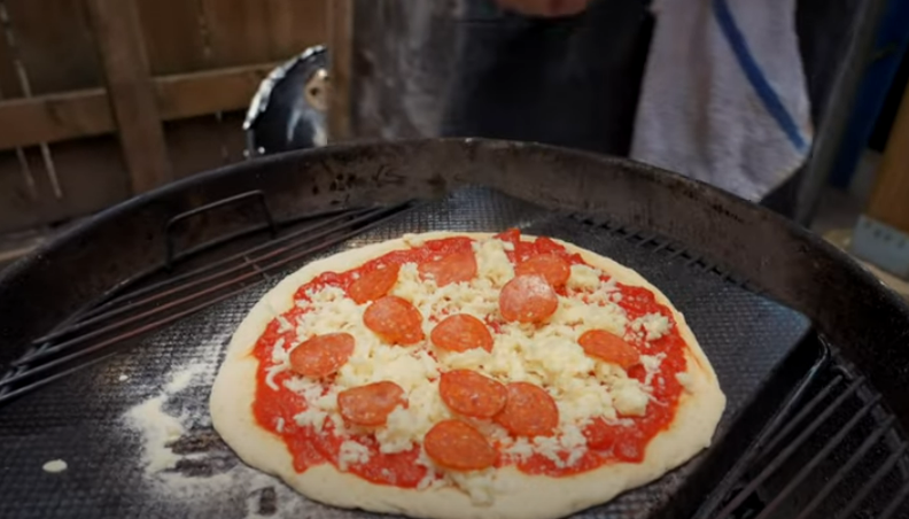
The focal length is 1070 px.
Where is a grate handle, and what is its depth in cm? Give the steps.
Position in the image: (209, 208)
Edge pixels: (164, 239), (265, 200)
Size in pixels = √((265 - 164)² + (239 - 200)²) = 108 px
Actual size ≈ 7.7 cm
Depth = focal length · actual size / size in pixels = 1070 · 7.7 / 108 = 76.3 cm
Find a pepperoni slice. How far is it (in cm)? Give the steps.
Position in the image: (458, 447)
Edge pixels: (425, 436), (495, 458)
Size in pixels = √((495 - 425)² + (458 - 436)²) = 73 px
Actual size ≈ 4.2 cm
Depth = focal length · actual size / size in pixels = 1070 · 4.2 / 73 = 61.6 cm
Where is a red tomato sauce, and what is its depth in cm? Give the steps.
Position in the image: (404, 464)
Edge pixels: (256, 392), (683, 368)
Size in pixels = √((683 - 256)² + (392 - 368)²) = 428 px
Actual size ≈ 25.4 cm
Depth = focal length · actual size / size in pixels = 1070 · 25.4 / 428 = 63.5 cm
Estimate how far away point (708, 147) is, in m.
0.943
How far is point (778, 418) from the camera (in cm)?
64.4
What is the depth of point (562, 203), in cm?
84.8
